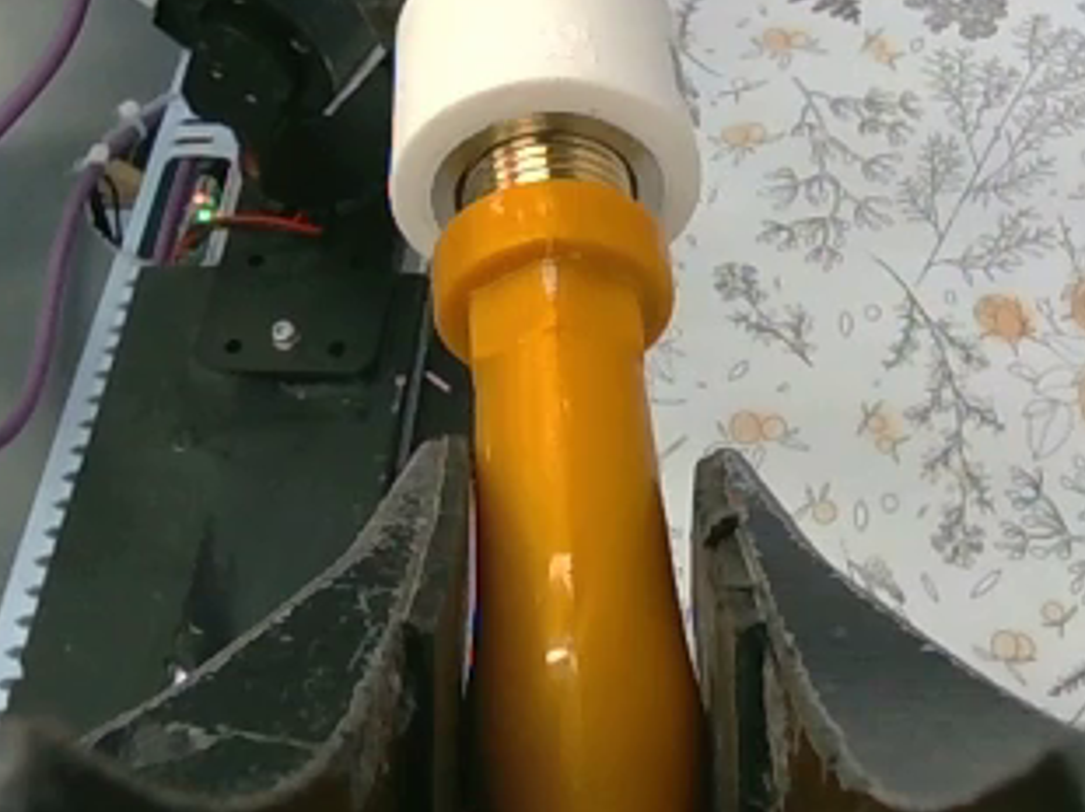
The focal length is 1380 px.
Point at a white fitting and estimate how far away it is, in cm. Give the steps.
Location: (540, 15)
Opposite edges: (395, 78), (675, 58)
Apparent span = √((675 − 395)² + (78 − 58)²) = 281 px
Real span ≈ 3.3 cm
Distance from the camera = focal length × real span / apparent span = 1380 × 3.3 / 281 = 16.2 cm
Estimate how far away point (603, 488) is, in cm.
12.9
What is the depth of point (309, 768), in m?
0.07
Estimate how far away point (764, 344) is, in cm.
51.0
